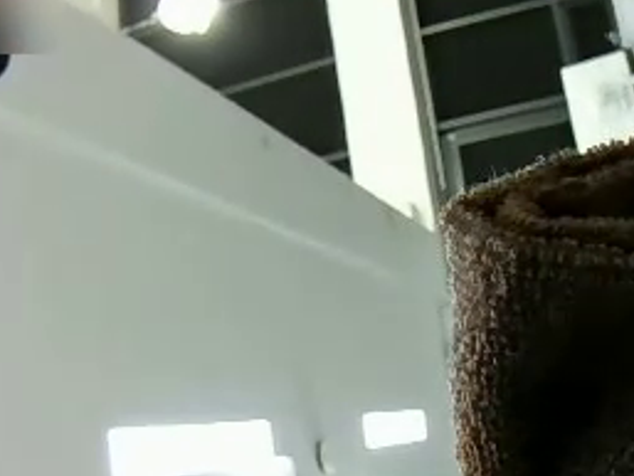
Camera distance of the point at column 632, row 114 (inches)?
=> It's roughly 205.3 in from the lens.
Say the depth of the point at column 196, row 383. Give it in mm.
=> Close to 3113 mm.
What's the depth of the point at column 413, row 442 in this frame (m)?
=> Maybe 4.917 m.
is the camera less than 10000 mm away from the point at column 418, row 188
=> yes
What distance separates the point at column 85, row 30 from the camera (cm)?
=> Roughly 303.3 cm from the viewpoint.
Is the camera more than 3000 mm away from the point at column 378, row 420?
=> yes
